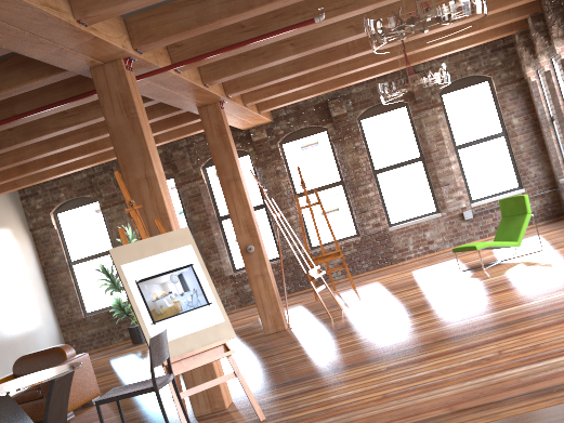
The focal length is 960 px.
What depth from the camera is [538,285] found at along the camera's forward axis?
9860 mm

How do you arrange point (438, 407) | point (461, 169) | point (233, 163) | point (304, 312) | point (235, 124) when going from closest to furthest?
point (438, 407)
point (233, 163)
point (304, 312)
point (235, 124)
point (461, 169)

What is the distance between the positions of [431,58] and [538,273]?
17.7 ft

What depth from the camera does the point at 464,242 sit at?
664 inches

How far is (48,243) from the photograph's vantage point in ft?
58.3

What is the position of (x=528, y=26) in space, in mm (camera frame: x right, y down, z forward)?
(3747, -2806, 14703)

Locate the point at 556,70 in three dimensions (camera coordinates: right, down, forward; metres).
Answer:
(4.15, -2.12, 14.60)

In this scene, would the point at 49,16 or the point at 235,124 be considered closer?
the point at 49,16

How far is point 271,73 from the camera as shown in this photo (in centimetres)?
1233

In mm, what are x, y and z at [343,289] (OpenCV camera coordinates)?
(1004, 1272, 15596)

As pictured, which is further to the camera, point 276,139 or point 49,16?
point 276,139

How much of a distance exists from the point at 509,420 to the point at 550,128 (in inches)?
535

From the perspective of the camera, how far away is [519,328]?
7.83 m

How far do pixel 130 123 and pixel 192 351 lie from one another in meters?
2.10

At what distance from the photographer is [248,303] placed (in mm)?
17362

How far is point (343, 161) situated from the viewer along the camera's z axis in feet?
56.1

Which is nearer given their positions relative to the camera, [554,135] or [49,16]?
[49,16]

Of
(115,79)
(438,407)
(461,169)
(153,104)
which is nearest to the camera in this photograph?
(438,407)

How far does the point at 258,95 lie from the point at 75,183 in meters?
5.27

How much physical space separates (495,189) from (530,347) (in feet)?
33.7

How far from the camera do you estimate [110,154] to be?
15618mm

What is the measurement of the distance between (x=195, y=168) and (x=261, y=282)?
17.7 ft

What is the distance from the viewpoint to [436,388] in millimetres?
6520
